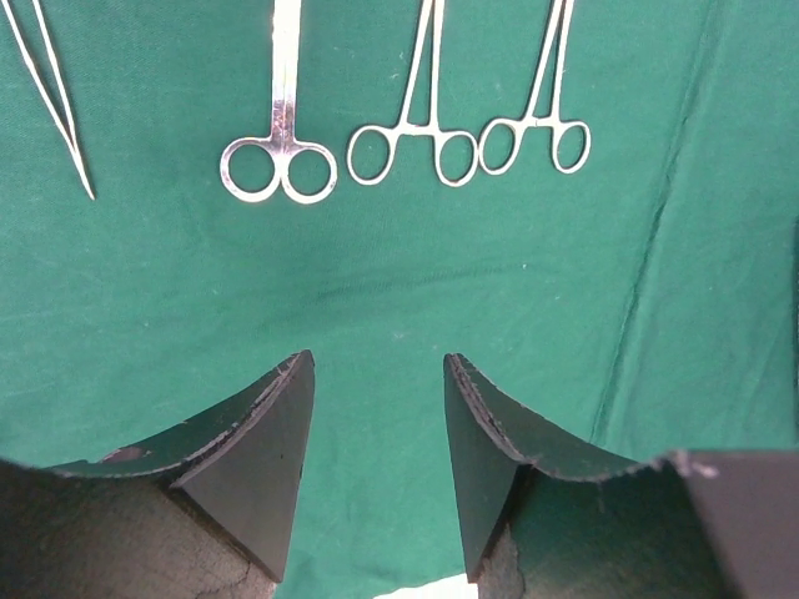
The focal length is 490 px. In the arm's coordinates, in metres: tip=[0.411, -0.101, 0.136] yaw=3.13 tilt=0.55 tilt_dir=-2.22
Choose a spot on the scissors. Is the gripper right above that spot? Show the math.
Scissors: pixel (281, 144)
Spot straight below the gripper: (312, 243)
Offset right in the picture ≈ -0.011 m
Offset up in the picture ≈ 0.049 m
Picture right, in the arm's axes = (cos(yaw), sin(yaw)) = (cos(3.13), sin(3.13)) = (-1.000, 0.012)
Picture up, in the arm's axes = (-sin(yaw), cos(yaw)) = (-0.012, -1.000)
Move = offset right × picture right + offset up × picture up = -0.011 × (-1.000, 0.012) + 0.049 × (-0.012, -1.000) = (0.010, -0.049) m
Target = tip + move = (0.411, -0.101) + (0.010, -0.049) = (0.421, -0.150) m
Distance to move = √(0.010² + (-0.049)²) = 0.050 m
Lined up (within 0.02 m)? 0.050 ≥ 0.02, so no
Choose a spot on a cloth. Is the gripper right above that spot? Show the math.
Cloth: pixel (619, 290)
Spot straight below the gripper: (312, 243)
Offset right in the picture ≈ 0.210 m
Offset up in the picture ≈ -0.058 m
Picture right, in the arm's axes = (cos(yaw), sin(yaw)) = (cos(3.13), sin(3.13)) = (-1.000, 0.012)
Picture up, in the arm's axes = (-sin(yaw), cos(yaw)) = (-0.012, -1.000)
Move = offset right × picture right + offset up × picture up = 0.210 × (-1.000, 0.012) + (-0.058) × (-0.012, -1.000) = (-0.209, 0.061) m
Target = tip + move = (0.411, -0.101) + (-0.209, 0.061) = (0.202, -0.040) m
Distance to move = √((-0.209)² + 0.061²) = 0.218 m
Lined up (within 0.02 m)? 0.218 ≥ 0.02, so no
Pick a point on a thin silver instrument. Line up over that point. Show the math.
Thin silver instrument: pixel (68, 130)
Spot straight below the gripper: (312, 243)
Offset right in the picture ≈ -0.094 m
Offset up in the picture ≈ 0.059 m
Picture right, in the arm's axes = (cos(yaw), sin(yaw)) = (cos(3.13), sin(3.13)) = (-1.000, 0.012)
Picture up, in the arm's axes = (-sin(yaw), cos(yaw)) = (-0.012, -1.000)
Move = offset right × picture right + offset up × picture up = -0.094 × (-1.000, 0.012) + 0.059 × (-0.012, -1.000) = (0.093, -0.060) m
Target = tip + move = (0.411, -0.101) + (0.093, -0.060) = (0.504, -0.161) m
Distance to move = √(0.093² + (-0.060)²) = 0.111 m
Lined up to begin with (within 0.02 m)? 0.111 ≥ 0.02, so no
